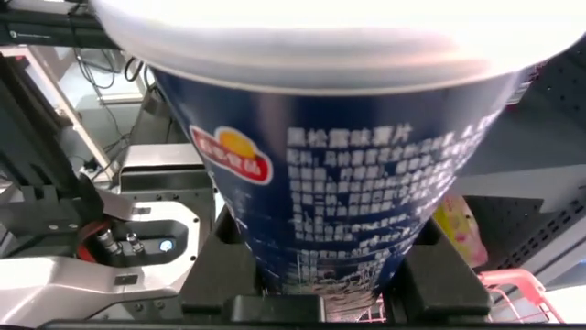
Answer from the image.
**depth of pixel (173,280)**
36.3 cm.

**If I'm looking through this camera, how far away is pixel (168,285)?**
36.1 cm.

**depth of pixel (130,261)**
38.4 cm.

